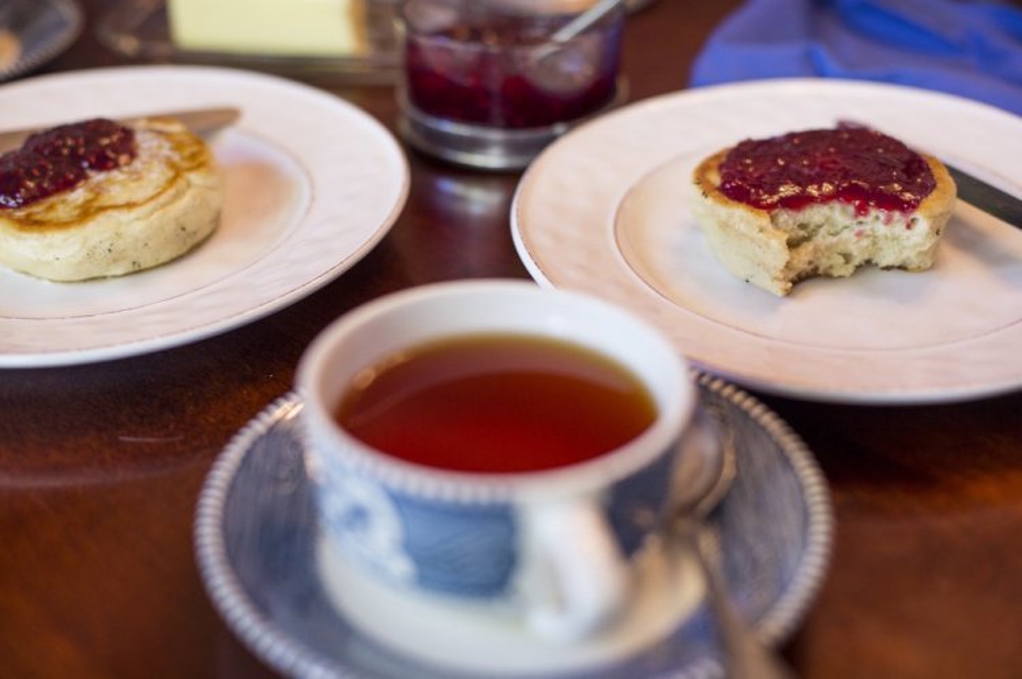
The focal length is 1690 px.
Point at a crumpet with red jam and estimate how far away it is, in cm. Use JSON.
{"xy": [821, 206], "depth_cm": 51.8}
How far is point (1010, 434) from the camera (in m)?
0.451
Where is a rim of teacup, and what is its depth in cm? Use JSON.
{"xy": [481, 480], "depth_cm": 35.5}
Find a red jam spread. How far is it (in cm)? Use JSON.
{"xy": [826, 171], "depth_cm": 52.2}
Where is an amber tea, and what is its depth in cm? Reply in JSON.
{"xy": [498, 405], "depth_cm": 39.8}
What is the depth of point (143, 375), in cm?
48.5
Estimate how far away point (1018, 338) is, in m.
0.471
